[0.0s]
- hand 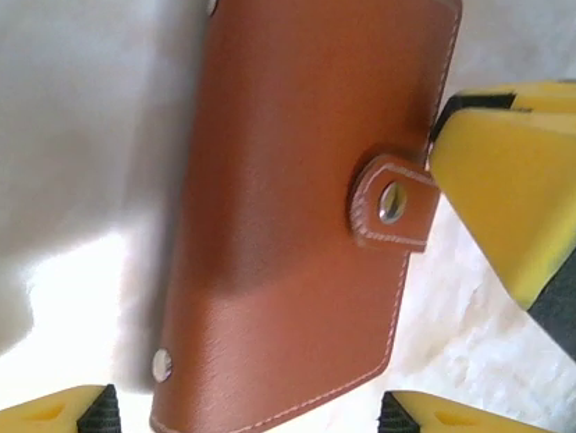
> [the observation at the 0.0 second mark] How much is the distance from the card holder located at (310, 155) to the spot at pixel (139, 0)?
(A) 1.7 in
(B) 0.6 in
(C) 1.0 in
A
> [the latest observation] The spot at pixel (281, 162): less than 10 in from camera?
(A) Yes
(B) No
A
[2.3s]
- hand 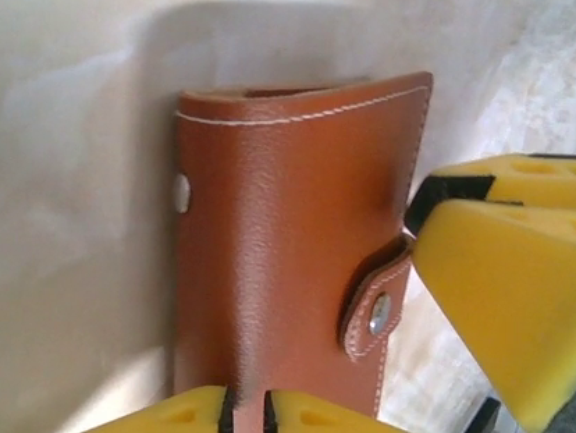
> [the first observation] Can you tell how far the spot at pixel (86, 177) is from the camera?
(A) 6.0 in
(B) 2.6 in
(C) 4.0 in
C
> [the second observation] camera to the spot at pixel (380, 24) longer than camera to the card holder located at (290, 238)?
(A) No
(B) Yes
B
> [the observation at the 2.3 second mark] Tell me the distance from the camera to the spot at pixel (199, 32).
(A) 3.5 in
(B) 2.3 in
A
